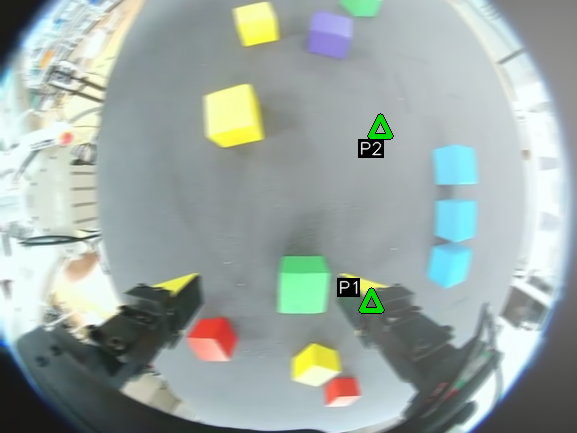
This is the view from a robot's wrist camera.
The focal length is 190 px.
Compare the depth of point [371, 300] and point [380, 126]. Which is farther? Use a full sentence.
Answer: Of point [371, 300] and point [380, 126], the one with the larger depth is point [380, 126].
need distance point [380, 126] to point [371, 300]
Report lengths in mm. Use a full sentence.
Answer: The direct distance between point [380, 126] and point [371, 300] works out to 119 millimetres.
